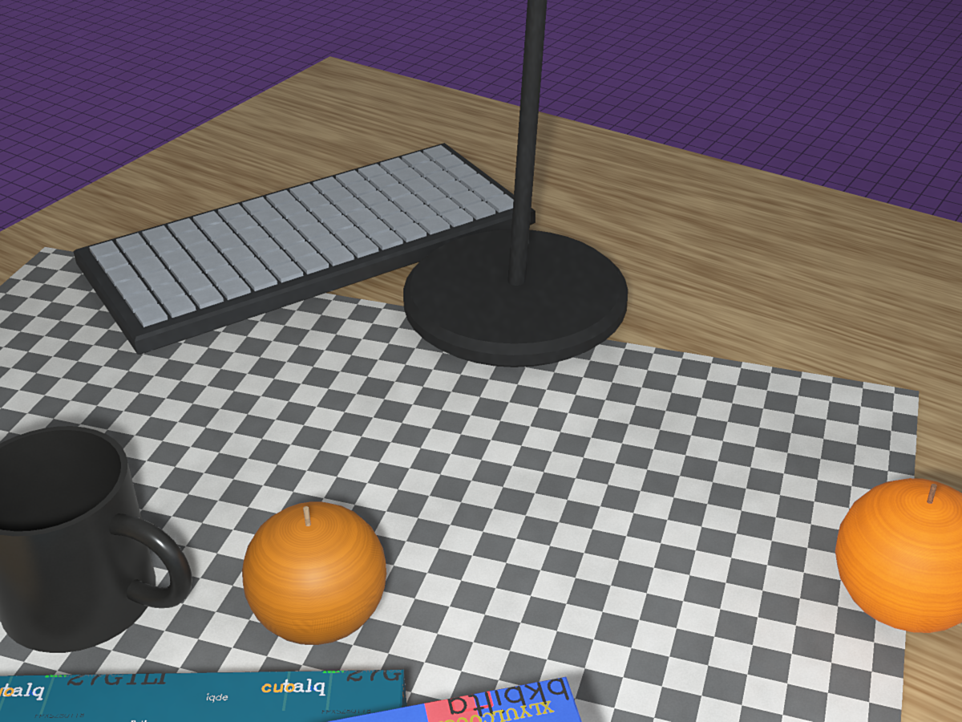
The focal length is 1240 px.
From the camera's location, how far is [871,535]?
56.6 cm

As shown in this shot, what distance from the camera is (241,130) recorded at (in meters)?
1.049

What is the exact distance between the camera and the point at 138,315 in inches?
31.12

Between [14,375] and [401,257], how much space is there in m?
0.262

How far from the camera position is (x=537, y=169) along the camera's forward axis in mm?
982

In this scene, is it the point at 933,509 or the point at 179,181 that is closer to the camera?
the point at 933,509

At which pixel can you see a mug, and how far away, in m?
(82, 556), 0.562 m

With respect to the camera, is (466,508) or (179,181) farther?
(179,181)

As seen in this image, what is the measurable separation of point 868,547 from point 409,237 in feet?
1.349

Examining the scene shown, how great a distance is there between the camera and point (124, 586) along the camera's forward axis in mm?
589

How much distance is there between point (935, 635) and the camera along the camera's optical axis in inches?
23.33

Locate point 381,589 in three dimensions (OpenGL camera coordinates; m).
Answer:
(-0.046, -0.107, -0.581)

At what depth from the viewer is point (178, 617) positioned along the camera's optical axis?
1.991 ft

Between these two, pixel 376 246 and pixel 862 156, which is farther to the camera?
pixel 862 156

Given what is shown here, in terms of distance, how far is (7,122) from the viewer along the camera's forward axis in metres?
2.788

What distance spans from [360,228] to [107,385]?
21.5 cm

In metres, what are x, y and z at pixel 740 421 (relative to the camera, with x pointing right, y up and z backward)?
(0.151, -0.035, -0.721)

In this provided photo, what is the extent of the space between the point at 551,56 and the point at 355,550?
8.579 ft
